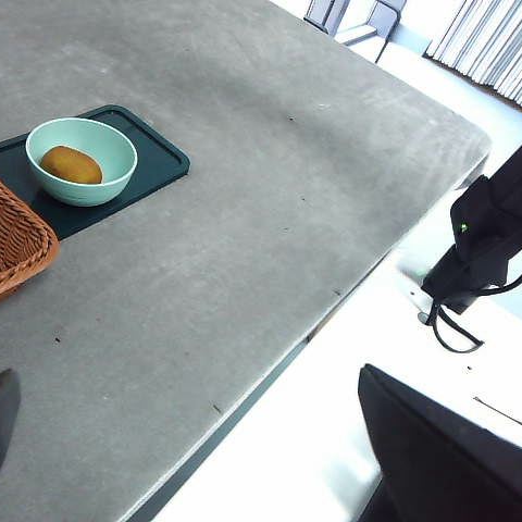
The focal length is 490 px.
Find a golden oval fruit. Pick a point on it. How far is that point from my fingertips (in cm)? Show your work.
Where the fingertips would meet: pixel (194, 380), depth ≈ 12.3 cm
Golden oval fruit: pixel (71, 163), depth ≈ 54.3 cm
Ahead = object depth - fingertip depth = 54.3 - 12.3 = 42.0 cm
Right of the fingertips ≈ -13.3 cm
Down from the fingertips ≈ -13.7 cm
Straight-line distance = sqrt(ahead^2 + right^2 + down^2) = sqrt(42.0^2 + (-13.3)^2 + (-13.7)^2) = 46.1 cm
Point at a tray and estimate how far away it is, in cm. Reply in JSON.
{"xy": [151, 163], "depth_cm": 65.2}
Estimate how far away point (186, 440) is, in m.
0.422
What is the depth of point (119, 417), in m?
0.422
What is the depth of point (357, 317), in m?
0.559
